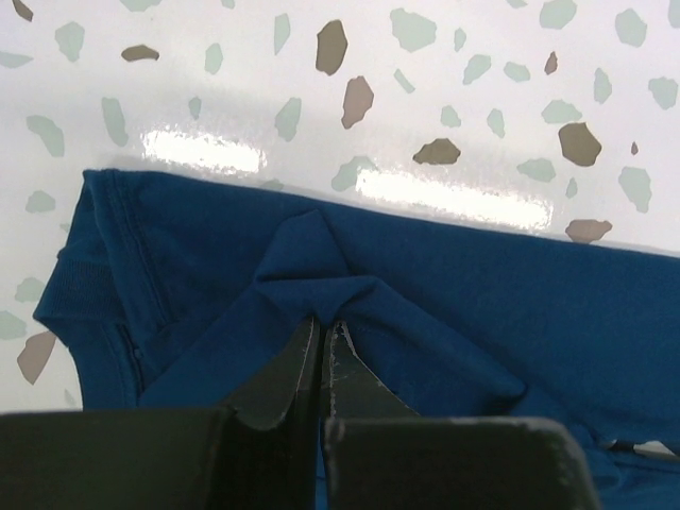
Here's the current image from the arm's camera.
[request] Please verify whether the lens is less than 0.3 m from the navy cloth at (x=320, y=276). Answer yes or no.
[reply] Yes.
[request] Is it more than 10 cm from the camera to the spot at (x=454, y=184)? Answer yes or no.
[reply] Yes.
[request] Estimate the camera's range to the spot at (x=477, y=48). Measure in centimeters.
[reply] The camera is 16.7 cm from the spot at (x=477, y=48).
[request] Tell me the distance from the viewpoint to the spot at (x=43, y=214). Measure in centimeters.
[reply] The spot at (x=43, y=214) sits about 17.0 cm away.
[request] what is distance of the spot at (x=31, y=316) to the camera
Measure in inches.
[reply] Depth: 7.0 in.
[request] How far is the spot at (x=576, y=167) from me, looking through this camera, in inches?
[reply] 7.0 in.
